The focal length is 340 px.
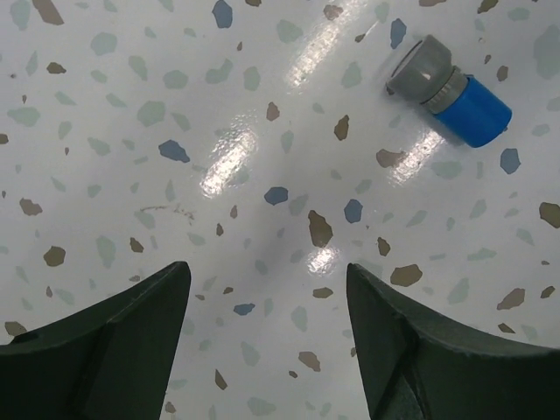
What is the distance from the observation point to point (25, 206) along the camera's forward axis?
0.242 meters

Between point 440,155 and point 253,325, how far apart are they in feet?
0.565

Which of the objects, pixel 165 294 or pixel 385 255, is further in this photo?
pixel 385 255

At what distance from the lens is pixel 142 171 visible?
0.229 meters

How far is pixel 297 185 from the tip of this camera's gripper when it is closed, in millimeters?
87

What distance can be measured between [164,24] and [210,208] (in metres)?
0.118

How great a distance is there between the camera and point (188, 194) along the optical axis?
23.0cm

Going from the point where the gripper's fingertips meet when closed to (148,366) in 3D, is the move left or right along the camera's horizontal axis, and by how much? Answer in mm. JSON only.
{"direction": "left", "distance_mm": 33}

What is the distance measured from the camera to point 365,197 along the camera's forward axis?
0.221 meters

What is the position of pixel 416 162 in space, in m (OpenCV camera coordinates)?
(0.082, -0.032, 0.213)

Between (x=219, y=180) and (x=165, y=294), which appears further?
(x=219, y=180)

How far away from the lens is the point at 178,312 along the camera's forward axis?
0.433 feet

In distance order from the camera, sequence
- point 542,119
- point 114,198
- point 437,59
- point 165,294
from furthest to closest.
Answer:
point 114,198
point 542,119
point 437,59
point 165,294

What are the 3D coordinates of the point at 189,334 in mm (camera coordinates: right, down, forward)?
(-72, 91, 255)

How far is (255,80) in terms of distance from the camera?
21.0 centimetres

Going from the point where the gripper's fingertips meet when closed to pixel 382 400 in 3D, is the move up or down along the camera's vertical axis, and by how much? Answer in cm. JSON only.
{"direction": "down", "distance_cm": 2.9}

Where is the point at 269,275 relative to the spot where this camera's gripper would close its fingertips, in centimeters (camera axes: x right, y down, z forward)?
(-0.3, 1.9, 9.1)

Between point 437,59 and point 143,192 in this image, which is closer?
point 437,59

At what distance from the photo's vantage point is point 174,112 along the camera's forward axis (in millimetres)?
218

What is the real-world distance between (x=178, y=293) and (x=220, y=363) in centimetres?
15.2

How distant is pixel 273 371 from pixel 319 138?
17.4 cm

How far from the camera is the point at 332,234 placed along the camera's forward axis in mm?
228

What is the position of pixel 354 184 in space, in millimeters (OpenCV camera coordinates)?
(44, -18, 220)

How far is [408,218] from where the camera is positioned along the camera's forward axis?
222 millimetres

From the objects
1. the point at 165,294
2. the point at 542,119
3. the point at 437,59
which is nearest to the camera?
the point at 165,294

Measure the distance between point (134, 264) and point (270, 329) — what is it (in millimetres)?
109

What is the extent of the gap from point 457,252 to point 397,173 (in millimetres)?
67
